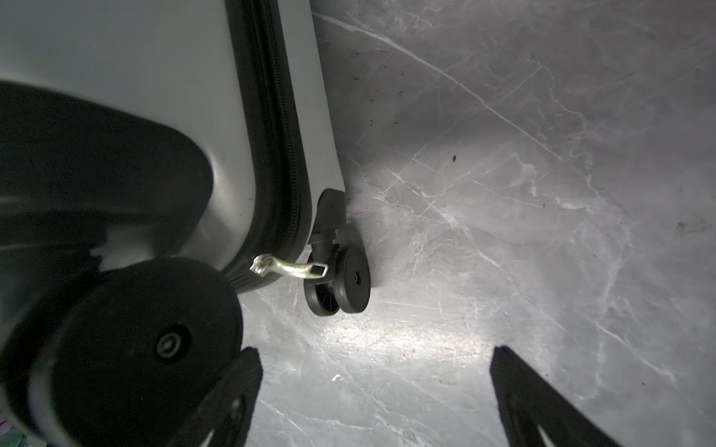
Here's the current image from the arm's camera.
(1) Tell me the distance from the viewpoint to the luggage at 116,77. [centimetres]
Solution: about 8.5cm
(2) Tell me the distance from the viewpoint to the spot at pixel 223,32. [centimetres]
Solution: about 12.2cm
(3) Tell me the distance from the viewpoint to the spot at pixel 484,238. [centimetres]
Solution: about 22.3cm
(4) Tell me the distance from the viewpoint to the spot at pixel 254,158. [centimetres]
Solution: about 13.1cm
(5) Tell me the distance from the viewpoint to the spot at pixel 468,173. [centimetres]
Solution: about 22.5cm
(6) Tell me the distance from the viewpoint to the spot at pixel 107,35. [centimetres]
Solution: about 8.4cm
